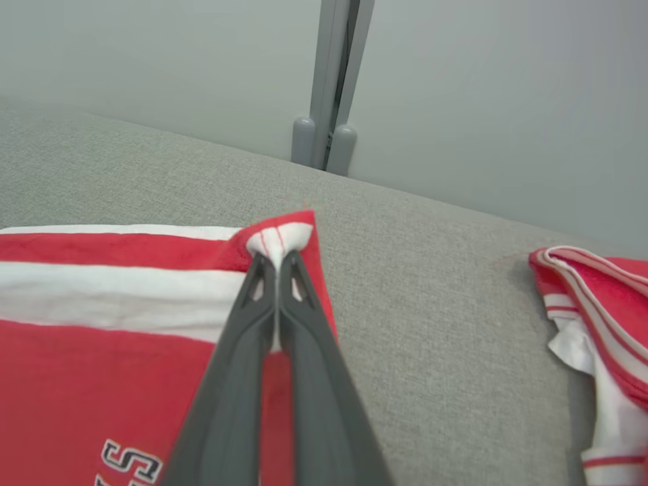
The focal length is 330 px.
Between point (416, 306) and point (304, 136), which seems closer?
point (416, 306)

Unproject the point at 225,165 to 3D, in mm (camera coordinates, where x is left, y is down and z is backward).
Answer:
(92, -73, -300)

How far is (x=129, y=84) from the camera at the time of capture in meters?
0.59

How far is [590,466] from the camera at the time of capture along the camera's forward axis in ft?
0.55

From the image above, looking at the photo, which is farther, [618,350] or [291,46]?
[291,46]

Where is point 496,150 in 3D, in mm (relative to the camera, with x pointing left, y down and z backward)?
(-255, -139, -526)

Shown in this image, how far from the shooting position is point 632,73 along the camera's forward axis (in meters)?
0.41

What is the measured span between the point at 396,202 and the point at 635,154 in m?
0.40

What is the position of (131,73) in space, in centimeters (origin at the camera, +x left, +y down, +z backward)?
(35.7, -31.7, -56.8)

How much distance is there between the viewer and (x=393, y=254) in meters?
0.25

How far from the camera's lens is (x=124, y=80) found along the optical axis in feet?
1.92

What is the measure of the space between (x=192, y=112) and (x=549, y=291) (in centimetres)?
60.9

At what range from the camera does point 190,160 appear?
0.970 feet

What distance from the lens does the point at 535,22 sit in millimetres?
398

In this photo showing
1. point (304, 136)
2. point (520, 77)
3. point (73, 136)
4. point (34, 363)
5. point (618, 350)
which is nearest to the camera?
point (34, 363)

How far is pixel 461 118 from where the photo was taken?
19.84 inches

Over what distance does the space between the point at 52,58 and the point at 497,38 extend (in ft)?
2.54

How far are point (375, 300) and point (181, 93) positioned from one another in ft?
1.81

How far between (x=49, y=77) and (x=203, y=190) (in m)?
0.68

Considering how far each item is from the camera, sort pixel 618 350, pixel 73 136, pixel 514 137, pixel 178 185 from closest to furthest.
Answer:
pixel 618 350 < pixel 178 185 < pixel 73 136 < pixel 514 137

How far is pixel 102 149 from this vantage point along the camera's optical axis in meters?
0.29

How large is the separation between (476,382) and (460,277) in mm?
75
